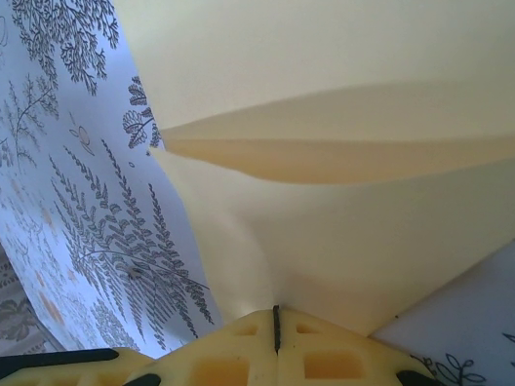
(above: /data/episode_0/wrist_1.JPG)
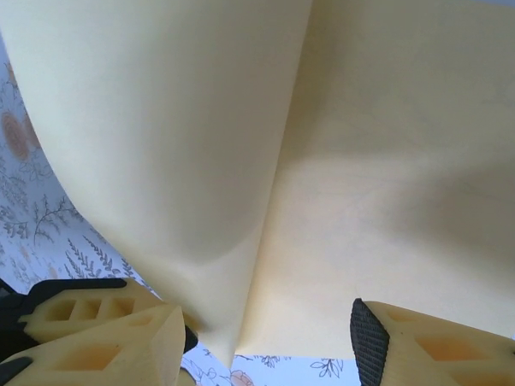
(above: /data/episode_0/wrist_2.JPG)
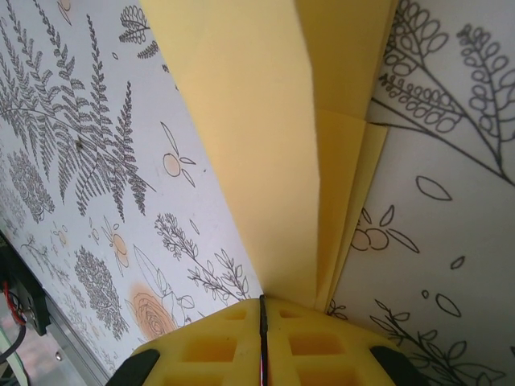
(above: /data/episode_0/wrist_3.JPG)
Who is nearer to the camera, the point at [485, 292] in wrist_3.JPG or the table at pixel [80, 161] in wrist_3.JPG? point at [485, 292] in wrist_3.JPG
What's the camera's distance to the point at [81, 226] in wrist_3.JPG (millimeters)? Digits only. 172
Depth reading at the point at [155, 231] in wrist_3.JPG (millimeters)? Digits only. 122
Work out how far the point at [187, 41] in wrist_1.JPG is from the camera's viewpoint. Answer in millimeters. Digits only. 79
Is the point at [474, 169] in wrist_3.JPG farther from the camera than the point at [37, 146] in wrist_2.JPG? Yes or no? No.
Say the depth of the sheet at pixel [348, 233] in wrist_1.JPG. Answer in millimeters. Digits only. 68
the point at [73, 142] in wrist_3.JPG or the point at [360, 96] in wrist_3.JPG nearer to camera point at [360, 96] in wrist_3.JPG
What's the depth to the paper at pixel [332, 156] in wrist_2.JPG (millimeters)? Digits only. 116
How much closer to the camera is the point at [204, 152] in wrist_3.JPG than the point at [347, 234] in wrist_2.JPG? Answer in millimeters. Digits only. 32
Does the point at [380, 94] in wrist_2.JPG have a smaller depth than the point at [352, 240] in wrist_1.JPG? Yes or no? No.
